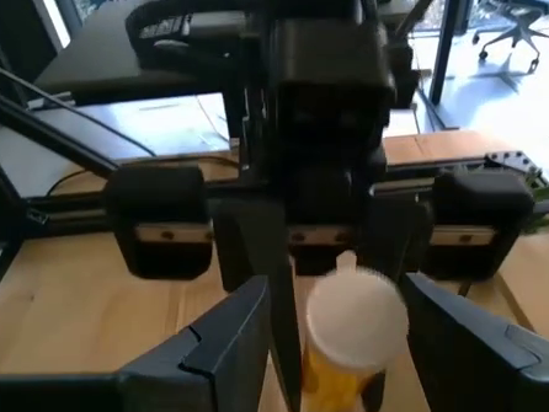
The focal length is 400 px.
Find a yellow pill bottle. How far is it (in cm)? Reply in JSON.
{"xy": [355, 312], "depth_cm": 10.3}
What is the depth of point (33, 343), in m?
0.42
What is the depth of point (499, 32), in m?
3.17
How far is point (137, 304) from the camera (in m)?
0.46
